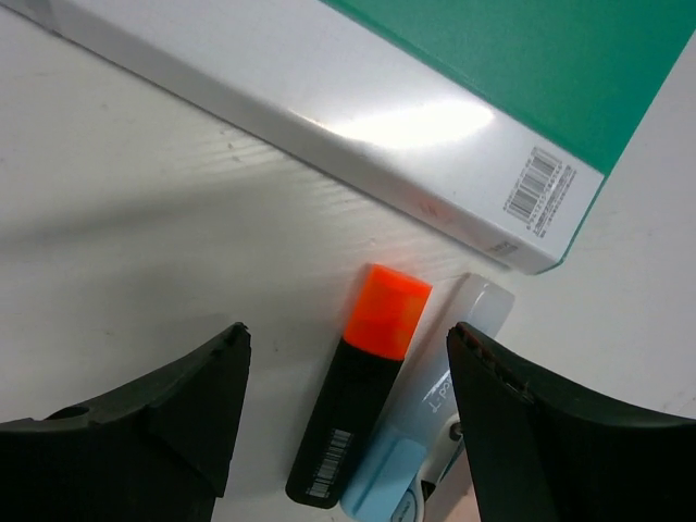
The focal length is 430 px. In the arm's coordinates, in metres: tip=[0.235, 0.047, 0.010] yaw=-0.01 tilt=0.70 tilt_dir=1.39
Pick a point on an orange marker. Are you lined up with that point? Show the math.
Orange marker: at (364, 380)
Spot straight below the gripper: (338, 311)
Error right in the image ≈ 0.009 m
Error up in the image ≈ -0.025 m
Image right, in the arm's axes = (cos(yaw), sin(yaw)) = (cos(-0.01), sin(-0.01)) = (1.000, -0.010)
Image up, in the arm's axes = (-sin(yaw), cos(yaw)) = (0.010, 1.000)
Move = error right × image right + error up × image up = 0.009 × (1.000, -0.010) + (-0.025) × (0.010, 1.000) = (0.009, -0.025) m
New position = tip + move = (0.235, 0.047) + (0.009, -0.025) = (0.244, 0.022) m
Distance to move = √(0.009² + (-0.025)²) = 0.027 m
Lined up (within 0.02 m)? 0.027 ≥ 0.02, so no
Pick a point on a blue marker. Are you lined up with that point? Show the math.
Blue marker: at (418, 435)
Spot straight below the gripper: (338, 311)
Error right in the image ≈ 0.032 m
Error up in the image ≈ -0.052 m
Image right, in the arm's axes = (cos(yaw), sin(yaw)) = (cos(-0.01), sin(-0.01)) = (1.000, -0.010)
Image up, in the arm's axes = (-sin(yaw), cos(yaw)) = (0.010, 1.000)
Move = error right × image right + error up × image up = 0.032 × (1.000, -0.010) + (-0.052) × (0.010, 1.000) = (0.031, -0.052) m
New position = tip + move = (0.235, 0.047) + (0.031, -0.052) = (0.266, -0.005) m
Distance to move = √(0.031² + (-0.052)²) = 0.061 m
Lined up (within 0.02 m)? 0.061 ≥ 0.02, so no
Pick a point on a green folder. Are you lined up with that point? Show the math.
Green folder: at (522, 66)
Spot straight below the gripper: (338, 311)
Error right in the image ≈ 0.061 m
Error up in the image ≈ 0.090 m
Image right, in the arm's axes = (cos(yaw), sin(yaw)) = (cos(-0.01), sin(-0.01)) = (1.000, -0.010)
Image up, in the arm's axes = (-sin(yaw), cos(yaw)) = (0.010, 1.000)
Move = error right × image right + error up × image up = 0.061 × (1.000, -0.010) + 0.090 × (0.010, 1.000) = (0.062, 0.089) m
New position = tip + move = (0.235, 0.047) + (0.062, 0.089) = (0.297, 0.136) m
Distance to move = √(0.062² + 0.089²) = 0.108 m
Lined up (within 0.02 m)? 0.108 ≥ 0.02, so no
